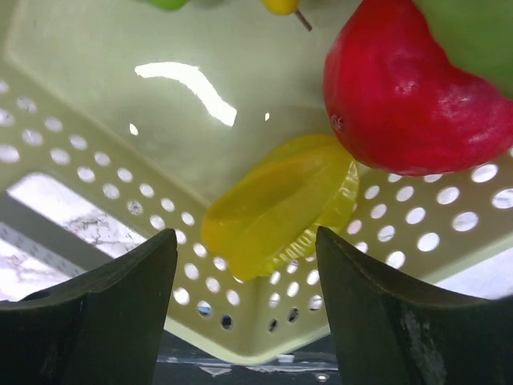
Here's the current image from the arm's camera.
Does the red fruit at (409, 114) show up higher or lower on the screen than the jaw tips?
higher
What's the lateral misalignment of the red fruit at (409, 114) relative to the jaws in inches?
right 2.0
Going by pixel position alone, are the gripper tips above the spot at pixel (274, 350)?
yes
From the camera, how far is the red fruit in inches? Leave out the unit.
3.7
